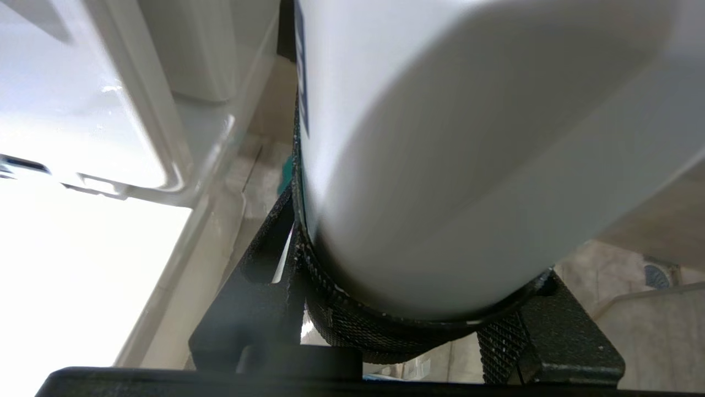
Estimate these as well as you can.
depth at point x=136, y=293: 10.8in.
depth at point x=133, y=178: 10.2in.
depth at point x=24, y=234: 10.6in.
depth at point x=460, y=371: 25.7in.
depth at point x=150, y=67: 7.9in.
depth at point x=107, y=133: 8.7in.
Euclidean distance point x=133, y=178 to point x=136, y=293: 3.6in.
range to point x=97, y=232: 11.0in.
